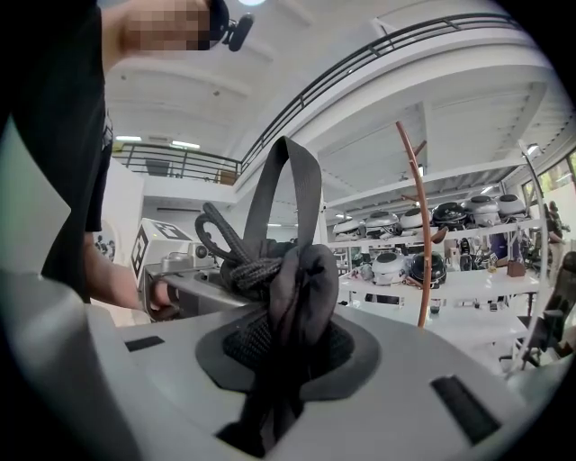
<question>What's the camera depth reading for the spot at pixel [304, 269] in m?</question>
<answer>around 0.09 m</answer>
<question>What's the camera depth reading for the spot at pixel [319, 158] in m?</question>
<answer>around 2.54 m</answer>
<question>What's the camera depth reading for the spot at pixel [397, 304] in m?</question>
<answer>around 1.40 m</answer>
<question>What's the camera depth reading for the spot at pixel [265, 133] in m?</question>
<answer>around 3.00 m</answer>
<question>What's the camera depth reading for the spot at pixel [238, 165] in m?</question>
<answer>around 4.27 m</answer>
<question>What's the camera depth reading for the spot at pixel [396, 277] in m?</question>
<answer>around 1.04 m</answer>
<question>Give me the depth of the spot at pixel [355, 156]. Measure in m.</question>
<answer>around 2.39 m</answer>
